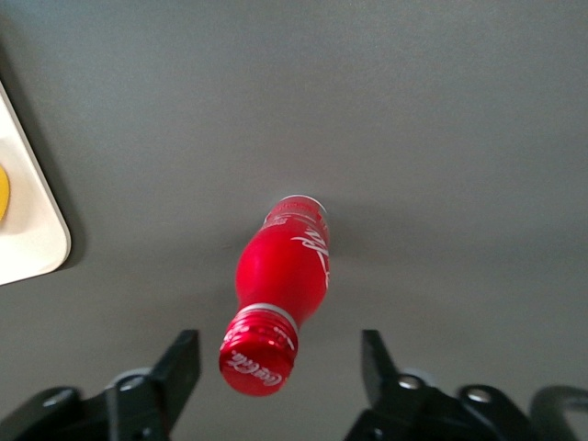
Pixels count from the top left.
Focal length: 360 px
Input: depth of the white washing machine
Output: No white washing machine visible.
